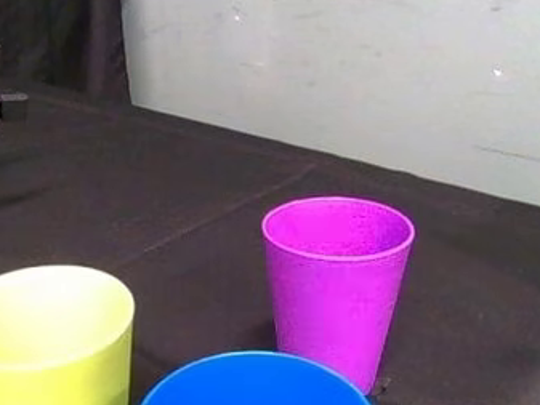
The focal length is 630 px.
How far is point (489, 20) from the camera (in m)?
0.69
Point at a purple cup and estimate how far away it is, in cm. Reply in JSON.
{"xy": [335, 268], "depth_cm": 24.2}
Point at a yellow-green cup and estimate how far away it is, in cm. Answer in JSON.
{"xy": [37, 338], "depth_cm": 24.4}
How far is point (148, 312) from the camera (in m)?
0.36
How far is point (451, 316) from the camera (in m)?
0.35
